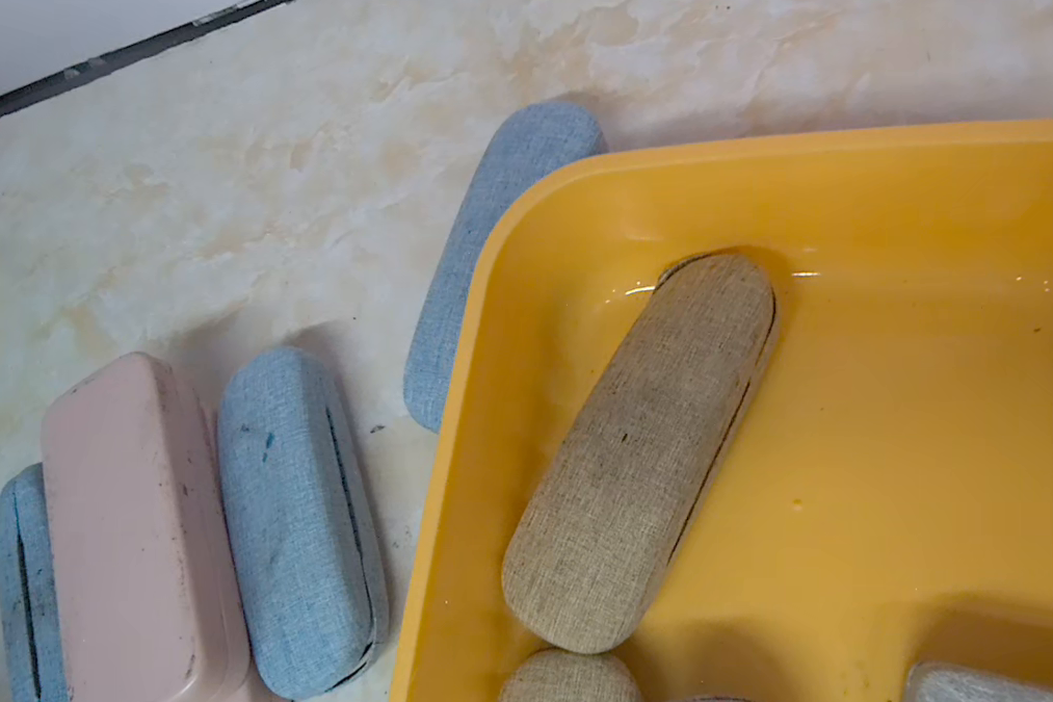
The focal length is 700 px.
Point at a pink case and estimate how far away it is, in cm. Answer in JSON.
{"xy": [150, 609], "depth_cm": 30.0}
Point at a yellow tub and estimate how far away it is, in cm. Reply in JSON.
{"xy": [996, 493], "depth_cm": 26.6}
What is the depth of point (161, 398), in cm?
33.9
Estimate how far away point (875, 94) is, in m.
0.330
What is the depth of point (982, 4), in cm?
32.6
